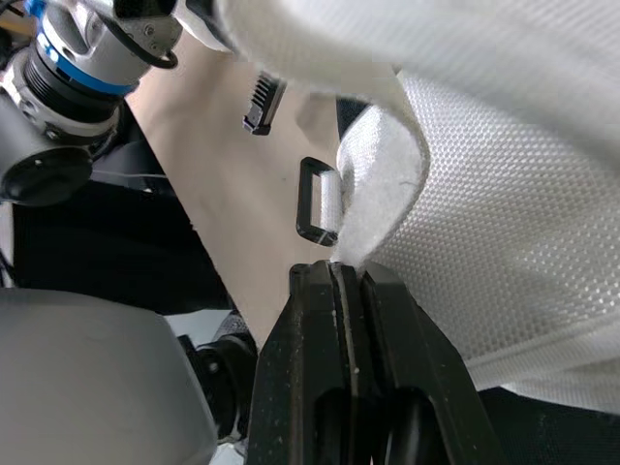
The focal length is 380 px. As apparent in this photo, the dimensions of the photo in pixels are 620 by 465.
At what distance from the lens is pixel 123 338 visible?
251 millimetres

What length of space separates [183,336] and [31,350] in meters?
0.102

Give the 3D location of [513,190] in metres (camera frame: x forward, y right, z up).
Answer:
(0.087, 0.047, 0.010)

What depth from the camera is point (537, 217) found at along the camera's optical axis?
0.271 ft

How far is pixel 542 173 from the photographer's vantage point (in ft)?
0.275

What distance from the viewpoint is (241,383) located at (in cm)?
29.4

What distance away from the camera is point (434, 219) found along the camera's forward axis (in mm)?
97

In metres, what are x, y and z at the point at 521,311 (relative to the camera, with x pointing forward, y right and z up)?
(0.081, 0.045, -0.016)

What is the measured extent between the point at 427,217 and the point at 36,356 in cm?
23.1

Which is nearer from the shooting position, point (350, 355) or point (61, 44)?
point (350, 355)

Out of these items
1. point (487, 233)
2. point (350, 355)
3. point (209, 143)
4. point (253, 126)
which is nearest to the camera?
point (350, 355)

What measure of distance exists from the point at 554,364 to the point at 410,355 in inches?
1.61

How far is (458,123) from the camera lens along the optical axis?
3.94 inches

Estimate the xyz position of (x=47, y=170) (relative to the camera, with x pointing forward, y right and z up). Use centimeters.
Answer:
(25.8, -18.2, 4.5)

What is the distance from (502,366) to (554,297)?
0.019 m

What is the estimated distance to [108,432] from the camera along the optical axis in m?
0.212

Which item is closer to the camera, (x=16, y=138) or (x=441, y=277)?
(x=441, y=277)

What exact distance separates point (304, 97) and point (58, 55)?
0.143 meters

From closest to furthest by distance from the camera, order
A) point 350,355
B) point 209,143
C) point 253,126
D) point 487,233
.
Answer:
point 350,355 < point 487,233 < point 253,126 < point 209,143

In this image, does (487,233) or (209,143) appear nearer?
(487,233)

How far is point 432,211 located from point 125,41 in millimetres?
195

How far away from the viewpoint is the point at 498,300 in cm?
8.4

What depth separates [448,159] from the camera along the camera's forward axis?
0.329 feet
